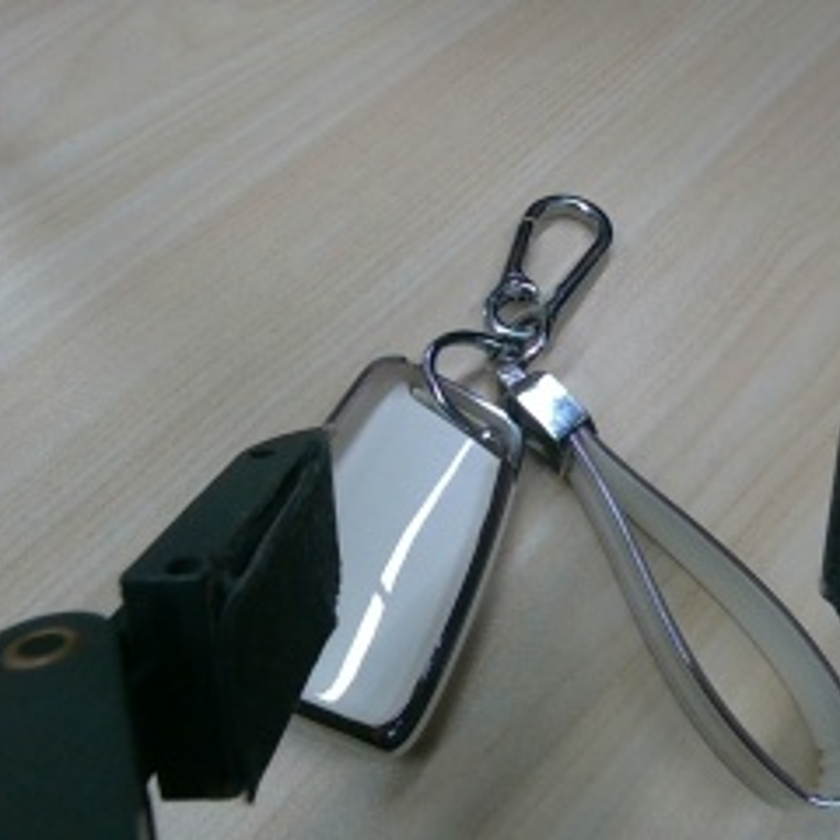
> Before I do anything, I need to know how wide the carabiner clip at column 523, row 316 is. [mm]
18 mm
